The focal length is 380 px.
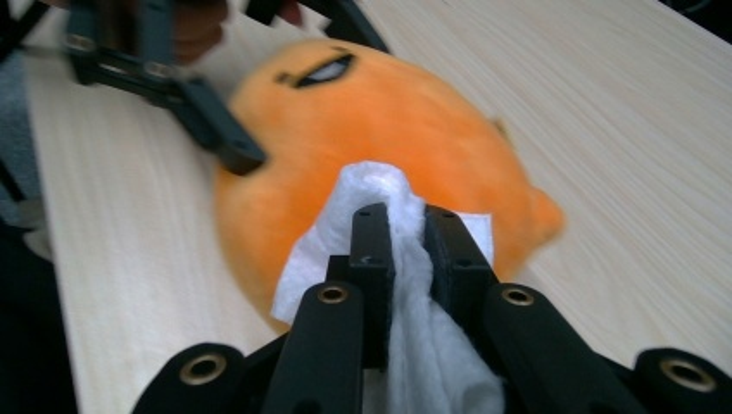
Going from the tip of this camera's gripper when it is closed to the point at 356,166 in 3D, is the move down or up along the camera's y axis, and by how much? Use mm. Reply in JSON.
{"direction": "up", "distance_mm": 18}

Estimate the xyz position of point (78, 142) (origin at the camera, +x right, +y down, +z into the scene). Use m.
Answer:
(-0.170, -0.038, 0.221)

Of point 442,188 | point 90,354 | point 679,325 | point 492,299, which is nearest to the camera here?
point 492,299

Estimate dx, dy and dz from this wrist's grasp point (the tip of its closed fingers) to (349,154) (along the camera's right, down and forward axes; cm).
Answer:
(-1.4, -2.5, 1.6)

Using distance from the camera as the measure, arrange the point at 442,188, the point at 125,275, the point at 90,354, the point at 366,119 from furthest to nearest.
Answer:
the point at 125,275 > the point at 90,354 > the point at 366,119 > the point at 442,188

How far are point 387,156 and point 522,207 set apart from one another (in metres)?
0.045

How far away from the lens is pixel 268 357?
6.3 cm

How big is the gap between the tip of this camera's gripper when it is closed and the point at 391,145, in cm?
3.2

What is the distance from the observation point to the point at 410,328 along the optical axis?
0.072 m

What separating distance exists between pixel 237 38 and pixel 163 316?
219 mm

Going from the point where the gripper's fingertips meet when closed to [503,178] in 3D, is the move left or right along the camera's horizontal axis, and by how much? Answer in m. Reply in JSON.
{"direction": "right", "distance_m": 0.031}

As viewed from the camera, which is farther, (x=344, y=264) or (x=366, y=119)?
(x=366, y=119)

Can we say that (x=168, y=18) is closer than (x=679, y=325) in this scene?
Yes

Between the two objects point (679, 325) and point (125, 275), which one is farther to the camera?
point (679, 325)

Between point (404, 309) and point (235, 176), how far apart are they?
0.088 metres

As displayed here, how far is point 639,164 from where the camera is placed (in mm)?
269

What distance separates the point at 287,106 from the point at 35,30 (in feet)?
0.783

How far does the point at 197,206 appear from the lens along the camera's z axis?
0.678 ft

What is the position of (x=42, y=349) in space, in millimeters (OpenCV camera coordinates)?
(-192, 85, 221)

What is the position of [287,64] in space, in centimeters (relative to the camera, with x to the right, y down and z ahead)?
(-3.1, -5.6, 14.8)

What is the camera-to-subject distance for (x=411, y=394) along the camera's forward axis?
0.063m

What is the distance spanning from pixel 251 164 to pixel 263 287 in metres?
0.045

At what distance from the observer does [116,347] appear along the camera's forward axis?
16.3 cm

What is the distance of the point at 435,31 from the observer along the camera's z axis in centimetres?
33.2

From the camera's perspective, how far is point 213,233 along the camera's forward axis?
19.9 cm

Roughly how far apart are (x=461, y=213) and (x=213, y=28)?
0.168 meters

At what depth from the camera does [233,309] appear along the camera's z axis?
7.00 inches
